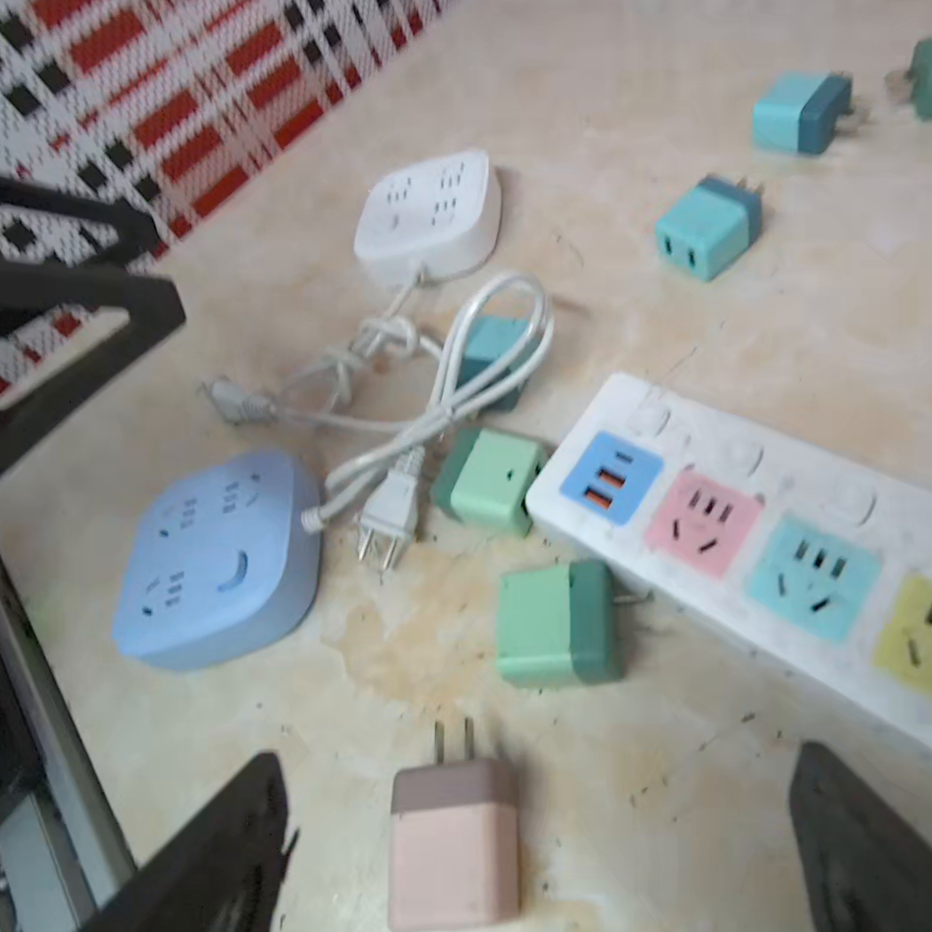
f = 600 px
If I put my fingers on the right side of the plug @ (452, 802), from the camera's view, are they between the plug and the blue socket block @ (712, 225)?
yes
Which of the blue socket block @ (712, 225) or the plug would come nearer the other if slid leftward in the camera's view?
the blue socket block
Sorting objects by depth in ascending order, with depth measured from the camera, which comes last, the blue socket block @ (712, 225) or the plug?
the blue socket block
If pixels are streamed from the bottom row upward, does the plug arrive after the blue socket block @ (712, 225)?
no
